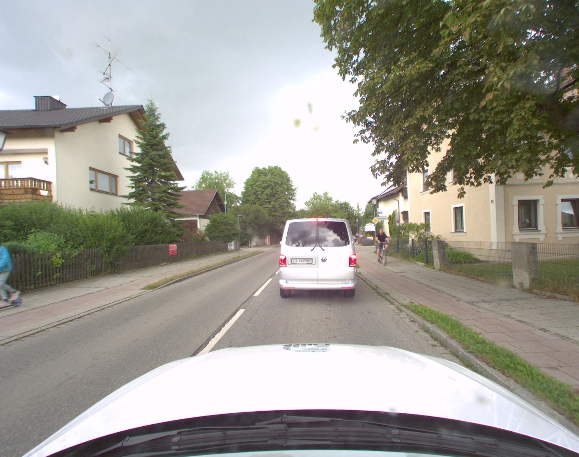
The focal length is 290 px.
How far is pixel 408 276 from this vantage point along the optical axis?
32.1ft

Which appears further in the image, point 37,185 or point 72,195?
point 72,195

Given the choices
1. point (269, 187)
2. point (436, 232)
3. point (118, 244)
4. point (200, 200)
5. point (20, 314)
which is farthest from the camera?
point (269, 187)

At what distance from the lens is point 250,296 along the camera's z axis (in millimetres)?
7137

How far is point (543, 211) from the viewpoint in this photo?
485 inches

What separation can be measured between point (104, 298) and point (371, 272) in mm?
8885

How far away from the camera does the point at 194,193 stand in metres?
46.0

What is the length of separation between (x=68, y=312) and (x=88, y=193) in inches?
508

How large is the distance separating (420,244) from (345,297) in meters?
9.83

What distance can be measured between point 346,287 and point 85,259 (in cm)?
923

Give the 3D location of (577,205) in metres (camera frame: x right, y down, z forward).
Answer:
(13.12, -1.02, 12.54)

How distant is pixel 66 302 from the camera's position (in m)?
7.23

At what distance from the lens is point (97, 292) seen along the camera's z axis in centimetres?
830

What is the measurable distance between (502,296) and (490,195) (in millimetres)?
8591

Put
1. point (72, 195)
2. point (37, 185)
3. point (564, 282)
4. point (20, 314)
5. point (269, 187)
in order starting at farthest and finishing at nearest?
point (269, 187)
point (72, 195)
point (37, 185)
point (20, 314)
point (564, 282)

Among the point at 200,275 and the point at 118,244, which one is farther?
the point at 118,244

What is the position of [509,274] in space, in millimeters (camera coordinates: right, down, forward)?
(5591, 1141, 7047)

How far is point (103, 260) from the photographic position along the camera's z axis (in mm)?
11114

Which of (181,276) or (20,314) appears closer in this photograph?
(20,314)

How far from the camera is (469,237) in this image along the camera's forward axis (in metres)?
14.3

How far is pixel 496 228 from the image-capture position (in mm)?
12373

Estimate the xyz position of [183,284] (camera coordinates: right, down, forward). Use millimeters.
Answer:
(-3497, 1847, 9707)

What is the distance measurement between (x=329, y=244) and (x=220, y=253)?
757 inches
